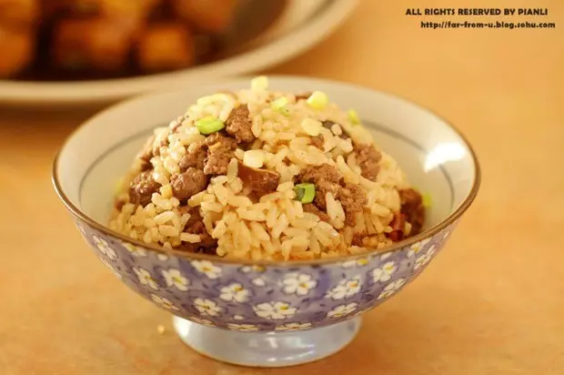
quick q: pixel column 103, row 19 farther from cam than the white bowl rim near column 281, row 264? Answer: yes
depth check: pixel column 35, row 260 vs the bowl foot, which is farther Answer: pixel column 35, row 260
distance from camera to pixel column 211, row 117 (meters)? Answer: 0.352
For my depth test, please say which of pixel column 560, row 127 and the beef chunk near column 412, row 208 is the farther object. Answer: pixel column 560, row 127
How far is it from pixel column 103, row 19 over to the bowl foot near column 266, row 344 (meters)? Answer: 0.233
